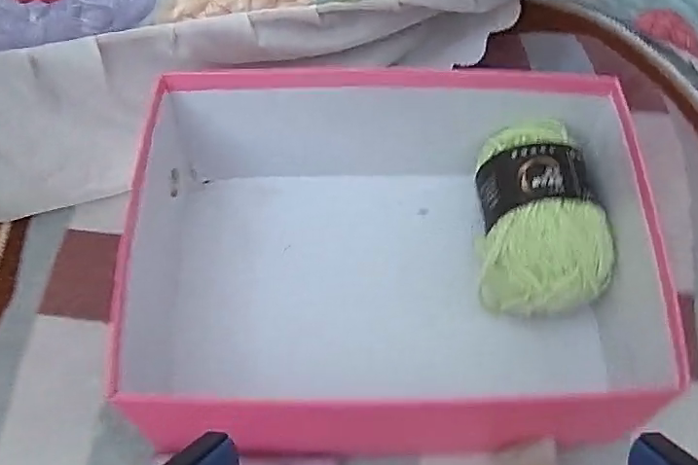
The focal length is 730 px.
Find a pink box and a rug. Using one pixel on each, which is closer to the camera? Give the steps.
Pink box: at (298, 265), depth ≈ 47.0 cm
Rug: at (21, 422), depth ≈ 40.0 cm
Comparison: 40.0 < 47.0
Closer: rug
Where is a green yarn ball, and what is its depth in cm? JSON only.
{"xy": [546, 256], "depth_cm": 41.6}
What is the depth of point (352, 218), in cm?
49.1
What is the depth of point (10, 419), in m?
0.399
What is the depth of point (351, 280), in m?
0.467
